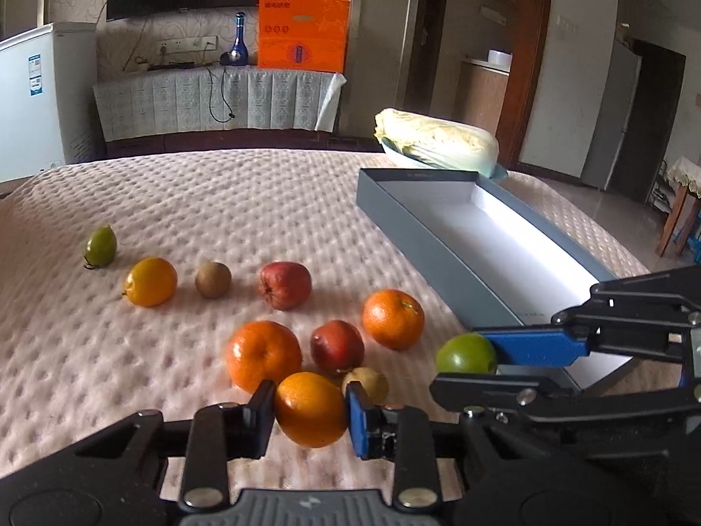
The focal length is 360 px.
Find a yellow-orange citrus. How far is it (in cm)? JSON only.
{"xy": [151, 281], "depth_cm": 22.9}
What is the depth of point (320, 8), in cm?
121.7
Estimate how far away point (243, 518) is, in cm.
5.2
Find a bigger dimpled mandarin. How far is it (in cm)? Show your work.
Pixel: (264, 355)
Opposite edges: (226, 365), (298, 342)
Apparent span = sqrt((298 - 226)^2 + (365 - 342)^2) = 76 px
True span ≈ 3.9 cm
Depth = focal length * true span / apparent span = 360 * 3.9 / 76 = 18.5 cm
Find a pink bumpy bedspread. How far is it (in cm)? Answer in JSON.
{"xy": [69, 379], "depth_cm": 18.3}
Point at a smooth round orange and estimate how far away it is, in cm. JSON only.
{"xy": [311, 408], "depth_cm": 13.5}
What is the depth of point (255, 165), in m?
0.459
